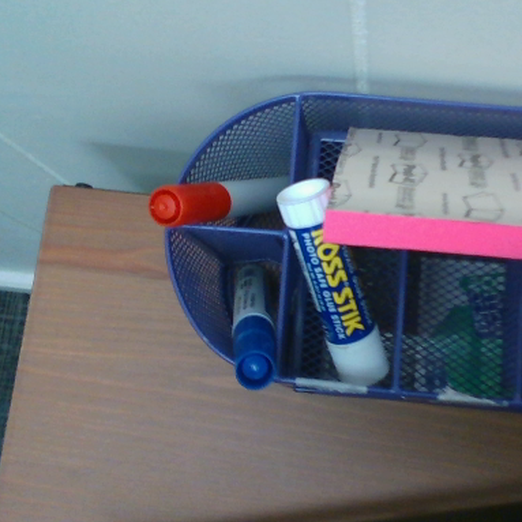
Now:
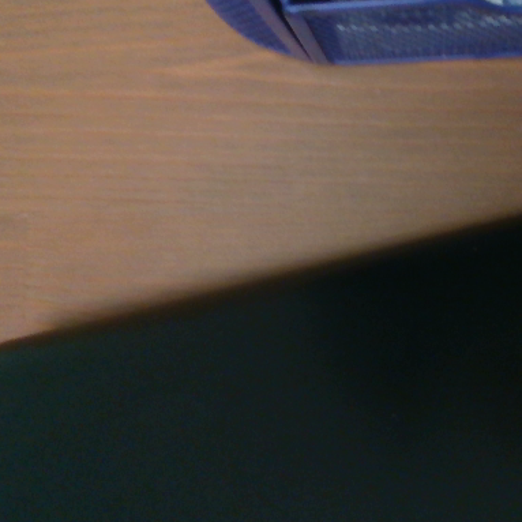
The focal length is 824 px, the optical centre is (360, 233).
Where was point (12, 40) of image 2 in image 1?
[100, 345]
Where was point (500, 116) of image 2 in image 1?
[423, 442]
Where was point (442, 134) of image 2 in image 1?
[383, 449]
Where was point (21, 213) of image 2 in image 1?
[84, 468]
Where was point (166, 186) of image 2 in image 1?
[191, 461]
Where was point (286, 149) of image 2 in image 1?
[277, 445]
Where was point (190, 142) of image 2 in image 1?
[211, 432]
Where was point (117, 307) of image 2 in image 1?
out of view
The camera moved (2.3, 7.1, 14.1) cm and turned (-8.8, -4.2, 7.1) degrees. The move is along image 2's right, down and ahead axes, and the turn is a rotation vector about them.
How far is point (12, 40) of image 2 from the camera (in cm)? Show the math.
Match in image 1: (100, 345)
Lens distortion: small
Without the rotation = (100, 345) rotated by (8.8, 4.2, -7.1) degrees = (175, 244)
Parallax in y = 244 - 40 = 204 px
Pixels from centre = 244 - 233 = 11 px
Depth = (focal length * move down - pixels from centre * move ahead) / parallax = (824 * 7.1 - 11 * 14.1) / 204 = (5850.4 - 155.1) / 204 = 5695.3 / 204 = 27.9 cm
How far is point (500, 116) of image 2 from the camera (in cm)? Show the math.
Match in image 1: (423, 442)
Lens distortion: small
Without the rotation = (423, 442) rotated by (8.8, 4.2, -7.1) degrees = (499, 300)
Parallax in y = 300 - 116 = 184 px
Pixels from centre = 300 - 233 = 67 px
Depth = (focal length * move down - pixels from centre * move ahead) / parallax = (824 * 7.1 - 67 * 14.1) / 184 = (5850.4 - 944.7) / 184 = 4905.7 / 184 = 26.7 cm
